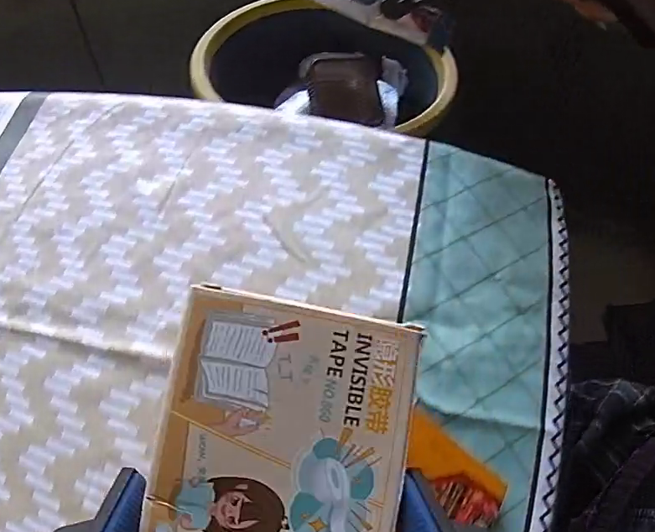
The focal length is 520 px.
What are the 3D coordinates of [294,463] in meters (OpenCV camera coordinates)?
(-0.007, 0.042, 0.106)

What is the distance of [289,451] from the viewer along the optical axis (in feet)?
0.35

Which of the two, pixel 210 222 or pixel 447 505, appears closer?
pixel 447 505

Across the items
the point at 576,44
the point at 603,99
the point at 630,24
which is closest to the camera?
the point at 630,24

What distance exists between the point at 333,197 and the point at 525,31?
0.65 metres

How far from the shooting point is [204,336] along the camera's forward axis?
0.11m

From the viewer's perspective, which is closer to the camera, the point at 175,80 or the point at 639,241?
the point at 175,80

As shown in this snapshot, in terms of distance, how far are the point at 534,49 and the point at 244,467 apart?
2.831 ft

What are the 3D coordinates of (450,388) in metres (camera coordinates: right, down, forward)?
(0.061, 0.058, 0.244)

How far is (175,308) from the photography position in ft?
0.84

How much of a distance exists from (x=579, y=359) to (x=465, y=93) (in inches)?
23.70

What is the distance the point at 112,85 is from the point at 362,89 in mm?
684

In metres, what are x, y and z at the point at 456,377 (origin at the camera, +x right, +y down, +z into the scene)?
(0.065, 0.053, 0.248)

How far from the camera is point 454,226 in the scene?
0.963ft

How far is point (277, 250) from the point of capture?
27.8cm

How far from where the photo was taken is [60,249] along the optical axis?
0.891 feet

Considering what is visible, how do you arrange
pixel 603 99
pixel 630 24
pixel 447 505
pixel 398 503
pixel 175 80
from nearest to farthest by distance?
pixel 398 503 → pixel 447 505 → pixel 630 24 → pixel 603 99 → pixel 175 80

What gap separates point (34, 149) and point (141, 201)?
10.3cm

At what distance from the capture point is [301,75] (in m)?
0.52

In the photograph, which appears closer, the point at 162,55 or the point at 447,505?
the point at 447,505

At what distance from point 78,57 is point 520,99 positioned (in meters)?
0.83

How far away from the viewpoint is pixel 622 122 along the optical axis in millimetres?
853

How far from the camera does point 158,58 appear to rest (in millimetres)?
876
